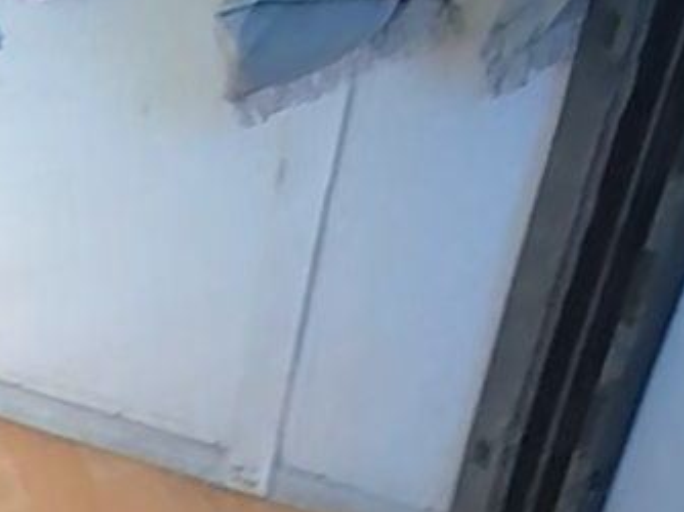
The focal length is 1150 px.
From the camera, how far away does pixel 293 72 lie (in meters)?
1.38

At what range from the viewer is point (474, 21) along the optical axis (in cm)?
131.5

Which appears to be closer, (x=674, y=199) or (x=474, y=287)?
(x=674, y=199)

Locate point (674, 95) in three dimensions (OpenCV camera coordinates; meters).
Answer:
(0.378, -0.183, 1.324)

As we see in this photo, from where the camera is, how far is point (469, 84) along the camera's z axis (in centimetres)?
137.8

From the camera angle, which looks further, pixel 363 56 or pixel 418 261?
pixel 418 261

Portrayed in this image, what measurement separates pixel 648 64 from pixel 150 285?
0.81 meters

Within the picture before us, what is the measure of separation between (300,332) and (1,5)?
629 millimetres

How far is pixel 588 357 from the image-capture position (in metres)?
1.51

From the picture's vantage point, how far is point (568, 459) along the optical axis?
1.58 m

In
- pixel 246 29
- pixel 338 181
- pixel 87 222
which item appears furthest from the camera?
pixel 87 222

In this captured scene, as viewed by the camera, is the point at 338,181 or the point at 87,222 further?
the point at 87,222

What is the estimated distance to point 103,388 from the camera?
1773mm

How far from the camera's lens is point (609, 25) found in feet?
4.29

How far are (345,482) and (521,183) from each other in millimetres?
543

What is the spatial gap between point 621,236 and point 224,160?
55.9 centimetres

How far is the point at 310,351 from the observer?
1694 millimetres

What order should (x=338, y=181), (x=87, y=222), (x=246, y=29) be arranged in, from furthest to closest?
(x=87, y=222), (x=338, y=181), (x=246, y=29)

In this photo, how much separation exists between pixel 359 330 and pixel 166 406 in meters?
0.33

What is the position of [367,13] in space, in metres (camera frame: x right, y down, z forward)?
(0.030, -0.283, 1.339)

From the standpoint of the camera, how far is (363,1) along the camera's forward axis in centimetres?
131.8

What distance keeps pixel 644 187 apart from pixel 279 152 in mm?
490

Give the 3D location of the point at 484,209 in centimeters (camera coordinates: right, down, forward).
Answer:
(18.6, -6.1, 151.8)
